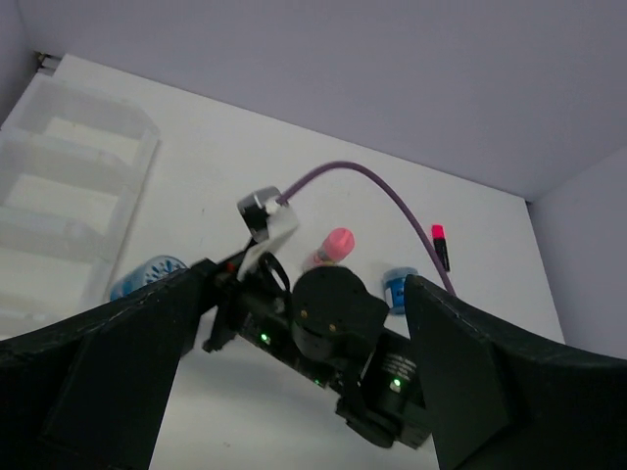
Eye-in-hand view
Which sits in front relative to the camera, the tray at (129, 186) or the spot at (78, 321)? The spot at (78, 321).
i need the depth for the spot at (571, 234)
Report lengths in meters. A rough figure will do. About 0.92m.
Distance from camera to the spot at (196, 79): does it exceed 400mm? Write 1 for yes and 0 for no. 1
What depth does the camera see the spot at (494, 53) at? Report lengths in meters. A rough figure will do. About 0.65m.
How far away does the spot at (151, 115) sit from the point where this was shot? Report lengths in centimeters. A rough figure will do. About 71cm.
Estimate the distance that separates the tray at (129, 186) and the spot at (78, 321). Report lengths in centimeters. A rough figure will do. About 55cm.
